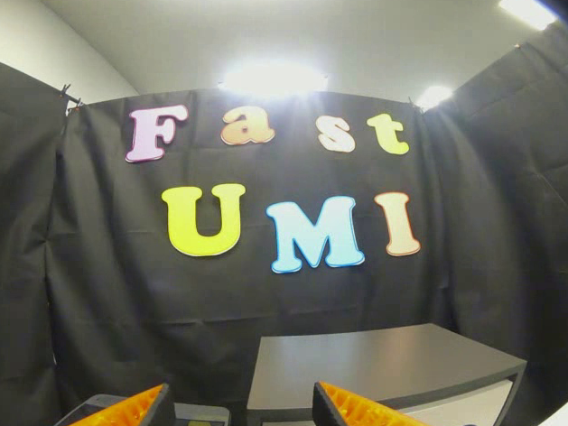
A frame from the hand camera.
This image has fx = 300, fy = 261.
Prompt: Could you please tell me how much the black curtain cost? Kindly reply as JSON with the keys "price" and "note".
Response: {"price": null, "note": "Sorry, the price of the curtain can't be told from a photo."}

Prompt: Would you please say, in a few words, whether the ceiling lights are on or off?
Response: They are switched on.

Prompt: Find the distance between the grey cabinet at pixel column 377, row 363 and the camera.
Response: Close to 343 mm.

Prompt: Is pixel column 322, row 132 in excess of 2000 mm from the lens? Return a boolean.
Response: false

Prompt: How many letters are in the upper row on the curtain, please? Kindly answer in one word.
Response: Four

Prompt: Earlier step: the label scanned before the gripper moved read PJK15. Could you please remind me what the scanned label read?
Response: The scanned label read PJK15.

